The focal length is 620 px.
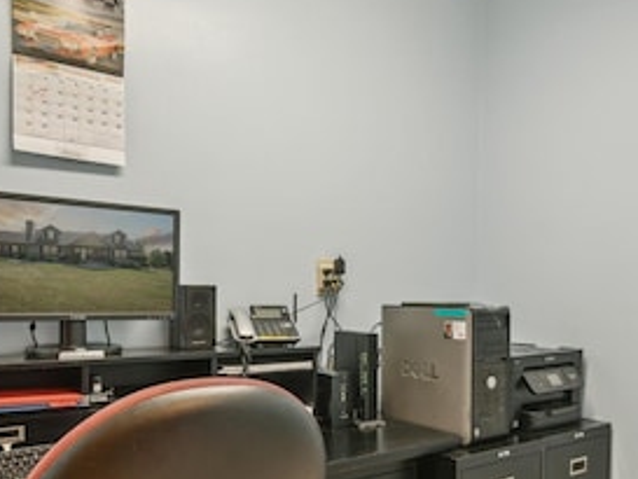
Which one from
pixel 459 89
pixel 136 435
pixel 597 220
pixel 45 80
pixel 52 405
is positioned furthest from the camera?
pixel 459 89

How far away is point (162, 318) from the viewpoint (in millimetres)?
1979

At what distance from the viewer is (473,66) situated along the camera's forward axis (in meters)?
3.02

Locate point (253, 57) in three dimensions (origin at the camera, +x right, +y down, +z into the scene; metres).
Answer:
(-0.22, -0.64, 2.39)

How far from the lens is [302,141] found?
2.47 meters

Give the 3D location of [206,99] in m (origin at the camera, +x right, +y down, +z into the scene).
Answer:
(-0.37, -0.47, 2.28)

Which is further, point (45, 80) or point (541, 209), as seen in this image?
point (541, 209)

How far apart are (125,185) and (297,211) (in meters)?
0.64

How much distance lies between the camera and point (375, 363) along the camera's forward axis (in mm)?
2139

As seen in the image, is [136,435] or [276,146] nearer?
[136,435]

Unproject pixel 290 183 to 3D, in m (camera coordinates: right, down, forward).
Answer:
(-0.09, -0.20, 2.43)

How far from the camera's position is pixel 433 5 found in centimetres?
291

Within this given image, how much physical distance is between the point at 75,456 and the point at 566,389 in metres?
2.01

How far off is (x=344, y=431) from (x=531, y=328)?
1.06 m

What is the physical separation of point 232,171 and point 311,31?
677 millimetres

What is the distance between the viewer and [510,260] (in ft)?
8.96

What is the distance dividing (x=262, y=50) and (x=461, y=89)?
3.40 ft

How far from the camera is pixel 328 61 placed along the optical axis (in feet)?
8.45

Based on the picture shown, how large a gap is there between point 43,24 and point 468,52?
6.05 ft

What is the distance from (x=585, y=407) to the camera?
234 cm

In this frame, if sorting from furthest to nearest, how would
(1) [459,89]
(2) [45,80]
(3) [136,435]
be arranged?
(1) [459,89], (2) [45,80], (3) [136,435]

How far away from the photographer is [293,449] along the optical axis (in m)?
0.77

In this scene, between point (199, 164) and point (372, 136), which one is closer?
point (199, 164)
